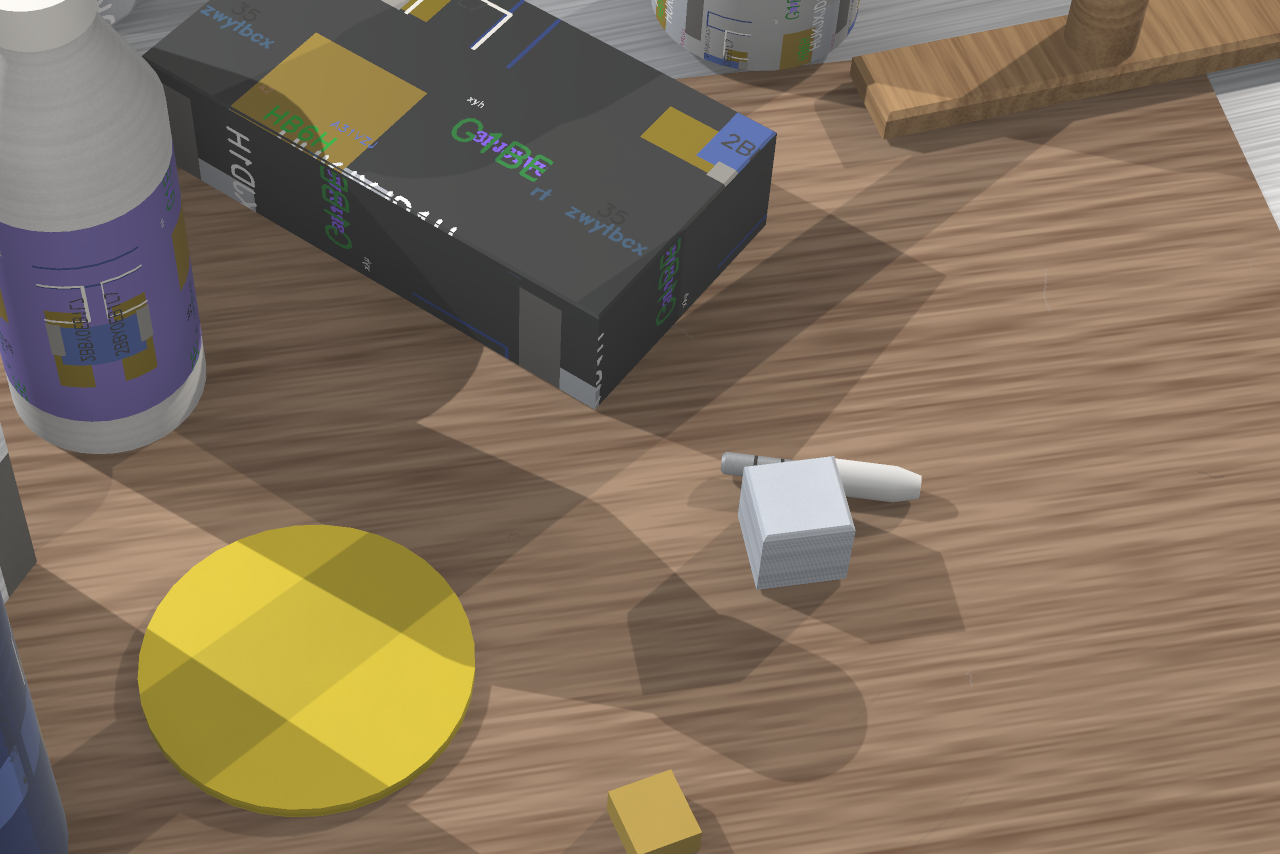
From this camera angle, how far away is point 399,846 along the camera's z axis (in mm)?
626

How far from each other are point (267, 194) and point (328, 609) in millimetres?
145

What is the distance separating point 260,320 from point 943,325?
202 millimetres

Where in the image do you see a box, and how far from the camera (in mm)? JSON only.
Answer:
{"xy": [475, 166], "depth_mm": 714}

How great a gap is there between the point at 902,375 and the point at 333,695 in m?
0.20

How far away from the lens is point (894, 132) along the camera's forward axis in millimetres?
782

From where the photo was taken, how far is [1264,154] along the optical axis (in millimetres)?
790

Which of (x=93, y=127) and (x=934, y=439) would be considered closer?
(x=93, y=127)

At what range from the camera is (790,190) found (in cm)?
77.1

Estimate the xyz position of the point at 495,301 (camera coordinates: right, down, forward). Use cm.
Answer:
(-4.1, -3.6, 70.7)

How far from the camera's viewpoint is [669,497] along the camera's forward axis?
69.7 cm

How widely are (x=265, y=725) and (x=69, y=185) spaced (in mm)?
147

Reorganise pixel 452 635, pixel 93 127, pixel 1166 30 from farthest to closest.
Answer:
pixel 1166 30, pixel 452 635, pixel 93 127

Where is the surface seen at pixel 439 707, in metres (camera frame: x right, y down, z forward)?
(-0.052, 0.073, 0.647)

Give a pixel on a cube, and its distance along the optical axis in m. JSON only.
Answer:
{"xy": [795, 522], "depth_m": 0.662}

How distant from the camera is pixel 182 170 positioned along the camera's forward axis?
76.5 centimetres

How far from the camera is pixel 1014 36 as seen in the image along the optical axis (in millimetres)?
800

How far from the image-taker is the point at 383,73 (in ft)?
2.41
